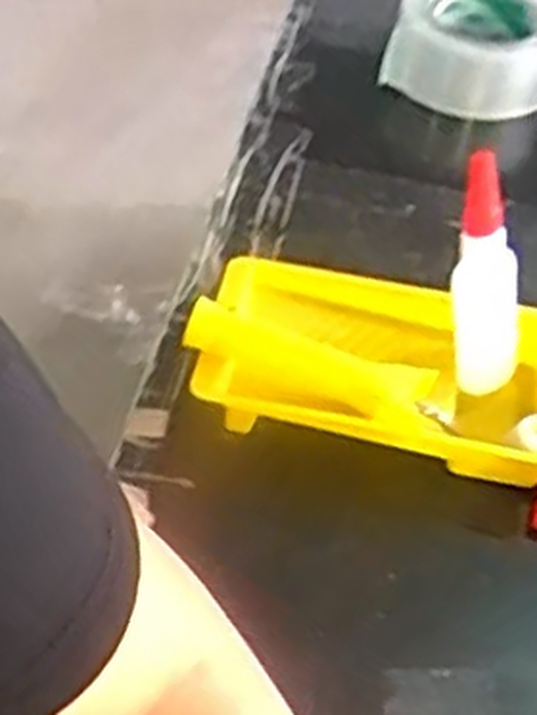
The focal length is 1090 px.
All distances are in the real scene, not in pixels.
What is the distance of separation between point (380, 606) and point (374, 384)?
0.397 ft

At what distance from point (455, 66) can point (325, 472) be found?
1.329 ft

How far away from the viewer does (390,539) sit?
0.567 meters

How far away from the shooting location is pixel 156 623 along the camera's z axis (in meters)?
0.281

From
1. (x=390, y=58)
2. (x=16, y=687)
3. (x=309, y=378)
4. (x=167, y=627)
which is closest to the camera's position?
(x=16, y=687)

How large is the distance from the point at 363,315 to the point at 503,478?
0.149 meters

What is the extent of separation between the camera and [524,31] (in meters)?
0.913

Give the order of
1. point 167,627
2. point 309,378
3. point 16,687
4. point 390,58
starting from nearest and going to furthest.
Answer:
point 16,687 < point 167,627 < point 309,378 < point 390,58

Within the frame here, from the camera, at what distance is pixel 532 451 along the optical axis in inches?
22.58

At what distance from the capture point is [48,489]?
0.229m

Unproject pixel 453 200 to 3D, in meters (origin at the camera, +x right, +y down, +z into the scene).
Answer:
(0.124, -0.103, 0.772)

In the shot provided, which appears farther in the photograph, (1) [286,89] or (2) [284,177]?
(1) [286,89]

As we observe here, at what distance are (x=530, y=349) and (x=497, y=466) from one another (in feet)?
0.335

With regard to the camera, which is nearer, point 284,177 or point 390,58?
point 284,177

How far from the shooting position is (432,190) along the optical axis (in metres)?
0.780

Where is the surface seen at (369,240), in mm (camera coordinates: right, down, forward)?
(67, -77, 768)

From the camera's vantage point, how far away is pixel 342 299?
68.2 cm

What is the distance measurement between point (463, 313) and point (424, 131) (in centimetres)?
29.5

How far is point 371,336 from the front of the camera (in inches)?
26.88

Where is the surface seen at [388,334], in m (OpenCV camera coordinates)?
(0.072, -0.012, 0.676)

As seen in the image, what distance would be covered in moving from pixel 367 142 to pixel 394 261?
0.539 feet

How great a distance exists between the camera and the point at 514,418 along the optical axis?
1.954 ft

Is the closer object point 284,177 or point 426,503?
point 426,503
